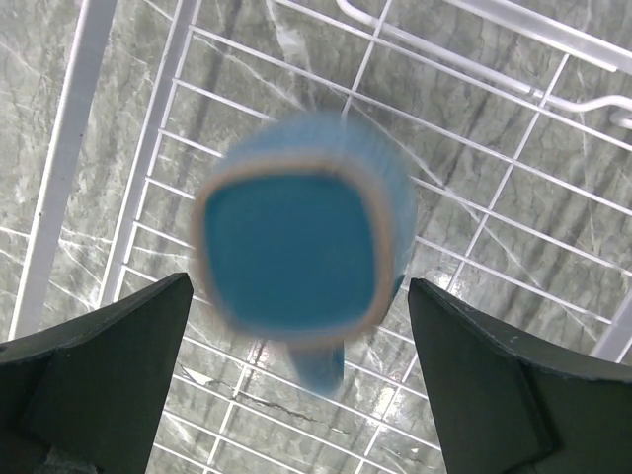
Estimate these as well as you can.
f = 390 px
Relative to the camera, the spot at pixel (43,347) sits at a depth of 0.077 metres.
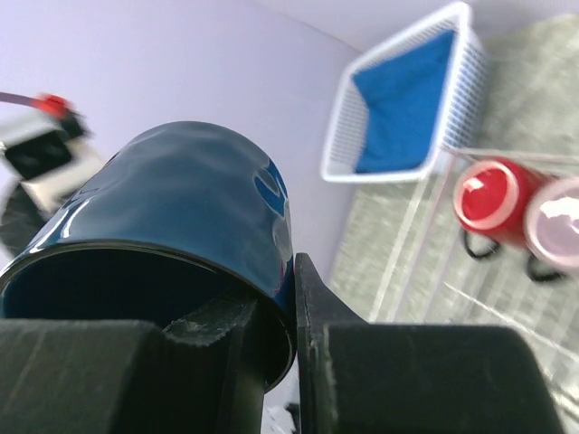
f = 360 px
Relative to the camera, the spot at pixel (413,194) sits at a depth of 0.658 metres.
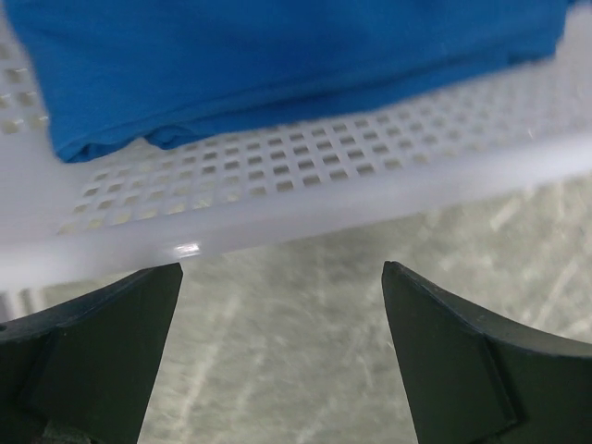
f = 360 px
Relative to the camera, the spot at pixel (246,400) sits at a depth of 0.289 metres.
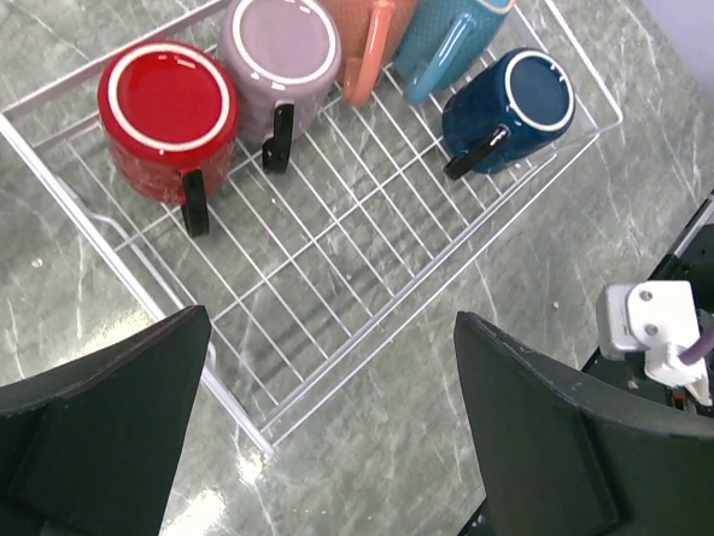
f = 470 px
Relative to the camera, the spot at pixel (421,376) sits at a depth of 0.461 metres.
